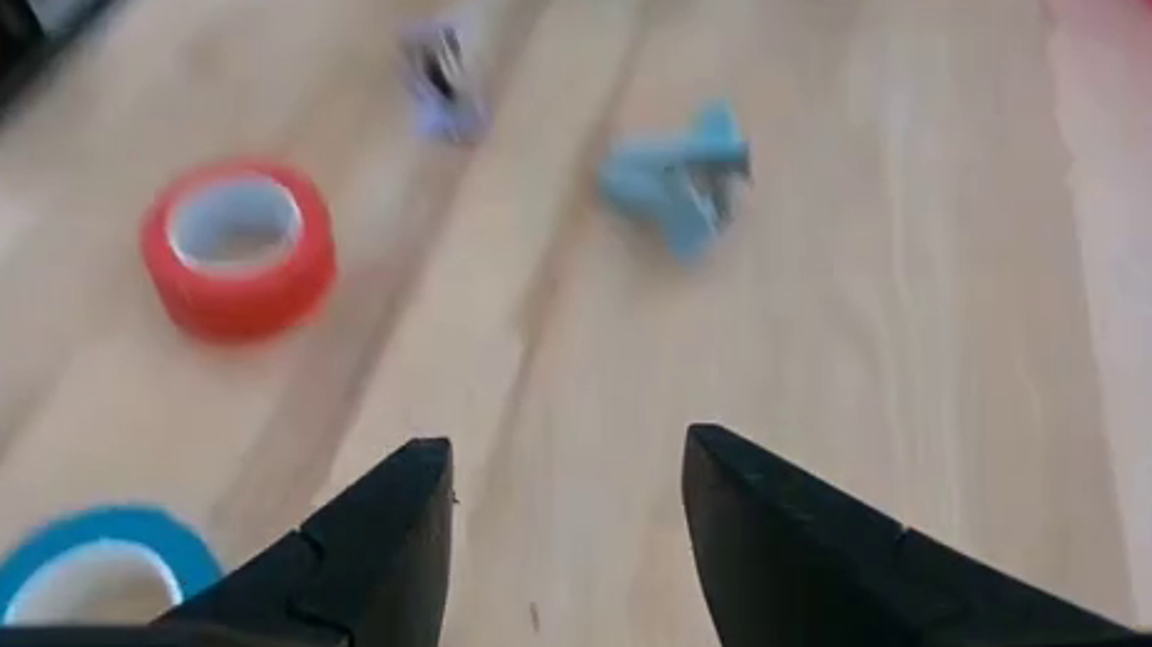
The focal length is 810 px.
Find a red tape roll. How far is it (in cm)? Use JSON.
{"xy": [240, 252], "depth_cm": 28.3}
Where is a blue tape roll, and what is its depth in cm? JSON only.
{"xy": [133, 526], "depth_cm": 20.7}
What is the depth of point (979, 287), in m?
0.30
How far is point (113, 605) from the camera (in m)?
0.21
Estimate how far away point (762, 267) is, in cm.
29.8
